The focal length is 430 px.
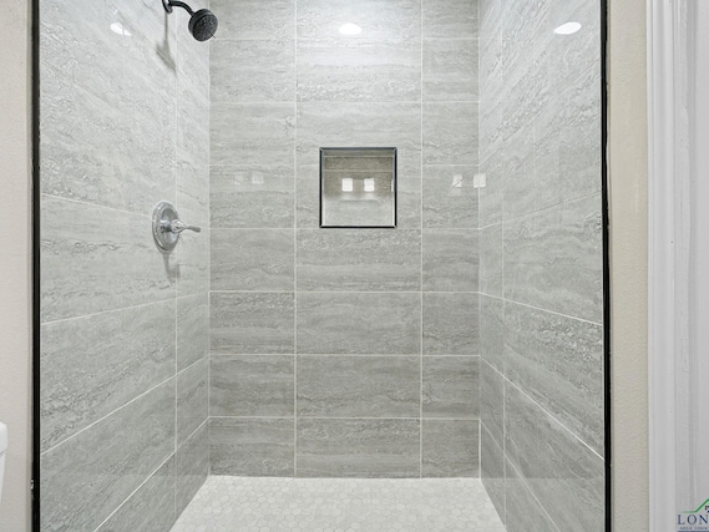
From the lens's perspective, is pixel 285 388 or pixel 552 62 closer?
pixel 552 62

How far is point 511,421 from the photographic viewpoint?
1.48m

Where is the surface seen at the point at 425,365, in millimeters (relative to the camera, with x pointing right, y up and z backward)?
(317, -444, -1905)

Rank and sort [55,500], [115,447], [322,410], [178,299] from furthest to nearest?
[322,410]
[178,299]
[115,447]
[55,500]

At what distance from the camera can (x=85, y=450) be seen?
1116 mm

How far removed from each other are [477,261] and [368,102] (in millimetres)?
854

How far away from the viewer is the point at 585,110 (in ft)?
3.15

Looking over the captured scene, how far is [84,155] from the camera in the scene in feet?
3.64

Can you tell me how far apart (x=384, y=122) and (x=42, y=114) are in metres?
1.28

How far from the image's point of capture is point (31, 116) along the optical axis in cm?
94

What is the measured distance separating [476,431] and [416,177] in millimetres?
1163

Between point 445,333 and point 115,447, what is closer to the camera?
point 115,447

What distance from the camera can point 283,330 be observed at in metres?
1.92

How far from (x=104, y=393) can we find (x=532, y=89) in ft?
4.97

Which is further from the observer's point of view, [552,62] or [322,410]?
[322,410]

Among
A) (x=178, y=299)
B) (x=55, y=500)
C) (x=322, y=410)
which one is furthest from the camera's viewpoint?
(x=322, y=410)

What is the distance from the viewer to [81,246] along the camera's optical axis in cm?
110

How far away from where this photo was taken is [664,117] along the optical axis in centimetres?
71

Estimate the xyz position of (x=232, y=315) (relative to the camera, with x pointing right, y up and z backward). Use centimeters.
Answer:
(-54, -22, -192)

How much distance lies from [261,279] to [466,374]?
3.31 feet

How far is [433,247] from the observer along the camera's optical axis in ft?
6.23

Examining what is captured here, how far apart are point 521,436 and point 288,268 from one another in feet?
3.71

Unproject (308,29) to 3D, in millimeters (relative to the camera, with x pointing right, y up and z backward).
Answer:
(-204, 1050, -1907)
